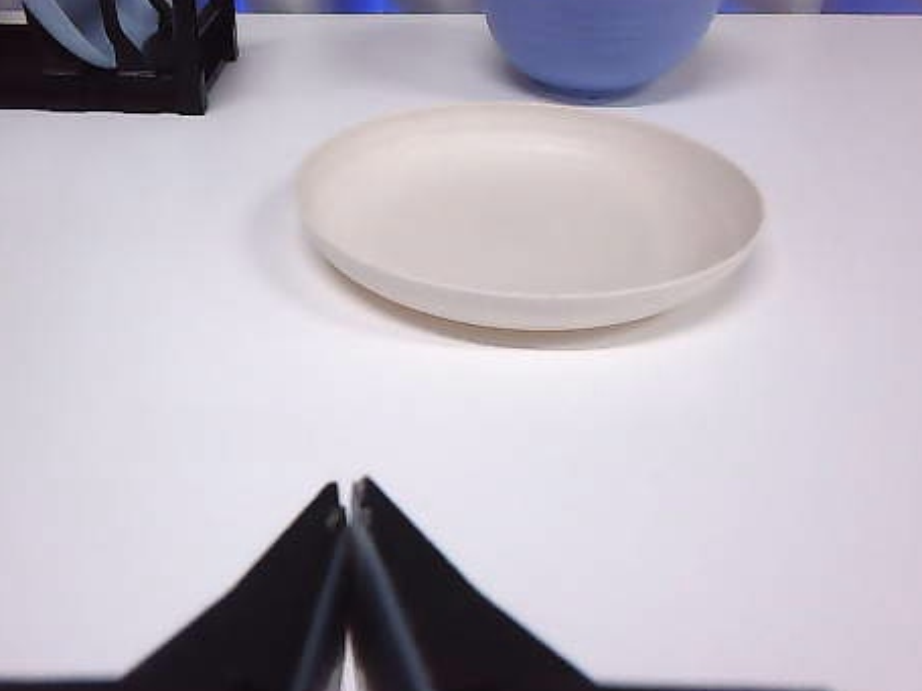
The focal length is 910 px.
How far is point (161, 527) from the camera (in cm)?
27.5
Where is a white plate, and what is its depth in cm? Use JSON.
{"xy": [507, 215], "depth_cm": 43.3}
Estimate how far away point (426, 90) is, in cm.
59.1
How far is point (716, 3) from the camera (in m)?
0.529
